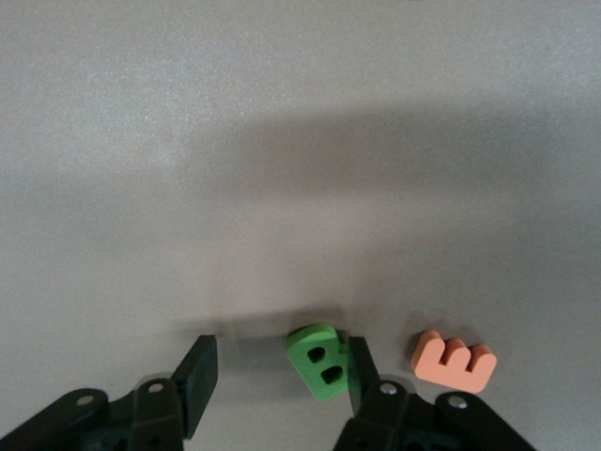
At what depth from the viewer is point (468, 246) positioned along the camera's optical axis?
14.8cm

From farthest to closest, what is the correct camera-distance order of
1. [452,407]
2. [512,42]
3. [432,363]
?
[432,363]
[512,42]
[452,407]

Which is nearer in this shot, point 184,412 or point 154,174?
point 184,412

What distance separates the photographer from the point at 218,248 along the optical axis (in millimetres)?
151

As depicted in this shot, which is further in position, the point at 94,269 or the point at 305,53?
the point at 94,269

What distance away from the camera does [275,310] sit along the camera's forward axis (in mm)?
158

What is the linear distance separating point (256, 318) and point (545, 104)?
141 millimetres

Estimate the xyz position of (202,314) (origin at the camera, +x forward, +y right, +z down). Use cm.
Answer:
(15.9, -4.4, 3.7)

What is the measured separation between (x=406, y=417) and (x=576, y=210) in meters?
0.11

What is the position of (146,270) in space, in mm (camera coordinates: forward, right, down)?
(154, -67, 17)

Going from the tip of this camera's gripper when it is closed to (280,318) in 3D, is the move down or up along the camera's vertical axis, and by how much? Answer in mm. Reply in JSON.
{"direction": "up", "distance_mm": 24}

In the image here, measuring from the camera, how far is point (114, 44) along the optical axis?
0.13m

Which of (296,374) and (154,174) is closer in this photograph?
(154,174)

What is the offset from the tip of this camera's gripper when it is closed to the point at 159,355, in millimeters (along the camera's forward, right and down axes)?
(1, -55, -5)

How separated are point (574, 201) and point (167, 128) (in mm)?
162

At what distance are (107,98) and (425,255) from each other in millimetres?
139

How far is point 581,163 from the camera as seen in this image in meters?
0.14

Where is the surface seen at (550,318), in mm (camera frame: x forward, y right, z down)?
(156, 107, 38)

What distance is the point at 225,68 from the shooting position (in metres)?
0.13

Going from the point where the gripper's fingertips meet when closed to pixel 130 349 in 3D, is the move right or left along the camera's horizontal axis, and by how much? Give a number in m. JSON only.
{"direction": "left", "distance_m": 0.069}

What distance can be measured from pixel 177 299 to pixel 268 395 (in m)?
0.06

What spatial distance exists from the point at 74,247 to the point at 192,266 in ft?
0.16

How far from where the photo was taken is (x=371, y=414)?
0.321 feet

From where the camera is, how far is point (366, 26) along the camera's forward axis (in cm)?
12.8

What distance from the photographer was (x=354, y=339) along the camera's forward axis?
0.501 feet

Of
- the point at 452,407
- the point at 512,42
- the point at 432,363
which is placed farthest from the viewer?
the point at 432,363

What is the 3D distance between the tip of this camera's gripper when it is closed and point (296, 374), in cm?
0.8
